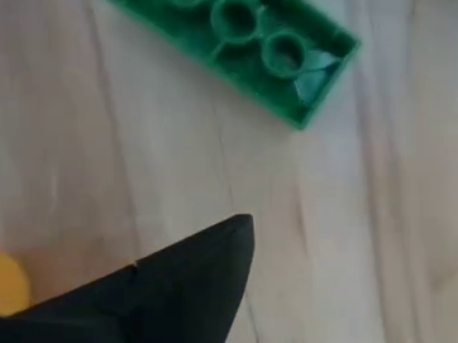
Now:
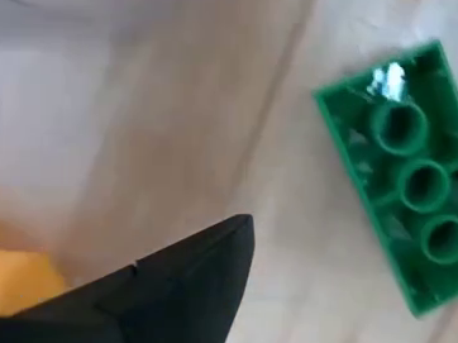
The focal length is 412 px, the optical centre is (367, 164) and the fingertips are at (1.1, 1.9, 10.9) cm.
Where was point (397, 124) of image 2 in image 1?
out of view
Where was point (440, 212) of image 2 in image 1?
[267, 32]
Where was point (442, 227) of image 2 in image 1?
[278, 44]
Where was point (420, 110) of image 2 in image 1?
out of view
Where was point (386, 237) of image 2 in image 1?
[234, 74]
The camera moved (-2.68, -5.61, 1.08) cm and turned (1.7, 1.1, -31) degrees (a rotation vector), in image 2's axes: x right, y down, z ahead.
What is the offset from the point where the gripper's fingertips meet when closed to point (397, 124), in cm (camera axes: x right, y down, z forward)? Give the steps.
Match in image 1: out of view, so can't triangulate
Depth by eye: about 10.1 cm
Right of the camera = (x - centre x) * depth / focal length = (397 - 367) * 10.1 / 412 = 0.7 cm
Down from the camera = (y - centre y) * depth / focal length = (124 - 164) * 10.1 / 412 = -1.0 cm
From the fingertips = (right, down, depth) - fingertips = (0.7, -1.0, 10.1) - (1.1, 1.9, 10.9) = (-0.4, -2.9, -0.8) cm
Would closing now pinch that exact spot? no
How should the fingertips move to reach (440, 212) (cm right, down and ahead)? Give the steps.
Match in image 1: (267, 32)
Lens distortion: small
Corrected for the turn = (267, 32) rotated by (-1.7, -1.1, 31) degrees = (339, 10)
Shift in y = 10 - 212 = -202 px
Pixels from centre = 10 - 164 = -154 px
Depth = (focal length * move down - pixels from centre * move ahead) / shift = (412 * (-5.61) - (-154) * 1.08) / (-202) = (-2311.32 - (-166.32)) / (-202) = -2145 / (-202) = 10.6 cm
Right of the camera = (x - centre x) * depth / focal length = (440 - 367) * 10.6 / 412 = 1.9 cm
Down from the camera = (y - centre y) * depth / focal length = (212 - 164) * 10.6 / 412 = 1.2 cm
From the fingertips = (right, down, depth) - fingertips = (1.9, 1.2, 10.6) - (1.1, 1.9, 10.9) = (0.8, -0.7, -0.3) cm
Would closing now pinch that exact spot? yes
